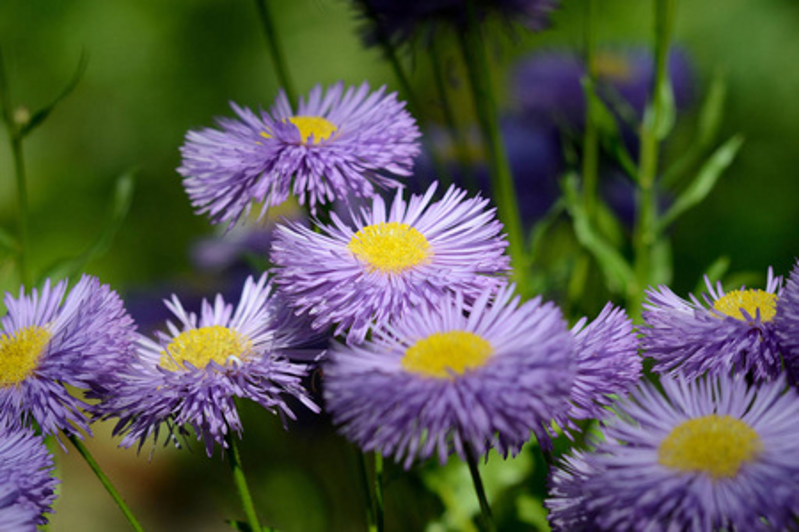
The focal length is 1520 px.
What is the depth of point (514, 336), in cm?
24.2
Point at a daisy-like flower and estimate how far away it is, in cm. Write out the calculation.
Position in the image: (453, 378)
Opposite edges: (327, 406), (570, 353)
Size in the image = √((570 − 327)² + (406 − 353)²) = 249 px
True size ≈ 3.8 cm
Depth = focal length × true size ÷ size in the image = 1520 × 3.8 ÷ 249 = 23.2 cm
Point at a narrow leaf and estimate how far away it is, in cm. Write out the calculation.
Position in the image: (702, 181)
Opposite edges: (661, 229), (741, 137)
Size in the image = √((741 − 661)² + (229 − 137)²) = 122 px
True size ≈ 2.9 cm
Depth = focal length × true size ÷ size in the image = 1520 × 2.9 ÷ 122 = 36.1 cm
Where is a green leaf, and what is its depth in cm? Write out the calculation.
Position in the image: (597, 242)
Opposite edges: (561, 181), (624, 289)
Size in the image = √((624 − 561)² + (289 − 181)²) = 125 px
True size ≈ 2.9 cm
Depth = focal length × true size ÷ size in the image = 1520 × 2.9 ÷ 125 = 35.3 cm
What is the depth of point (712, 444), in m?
0.23
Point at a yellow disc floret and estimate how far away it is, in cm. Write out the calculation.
Position in the image: (711, 445)
Opposite edges: (657, 451), (760, 442)
Size in the image = √((760 − 657)² + (451 − 442)²) = 103 px
True size ≈ 1.6 cm
Depth = focal length × true size ÷ size in the image = 1520 × 1.6 ÷ 103 = 23.6 cm
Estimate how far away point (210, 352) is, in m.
0.27
